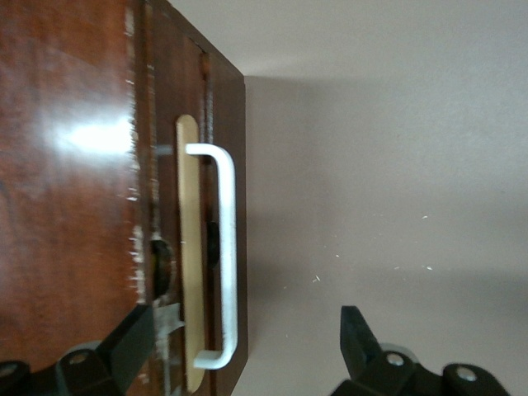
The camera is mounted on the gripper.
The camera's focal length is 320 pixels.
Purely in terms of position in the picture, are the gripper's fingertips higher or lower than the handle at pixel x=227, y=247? lower
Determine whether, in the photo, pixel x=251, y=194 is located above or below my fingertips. above
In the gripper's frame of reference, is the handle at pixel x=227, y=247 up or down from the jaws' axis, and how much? up: 0.025 meters
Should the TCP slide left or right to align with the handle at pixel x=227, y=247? left
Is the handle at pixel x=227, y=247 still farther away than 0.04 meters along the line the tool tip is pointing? yes
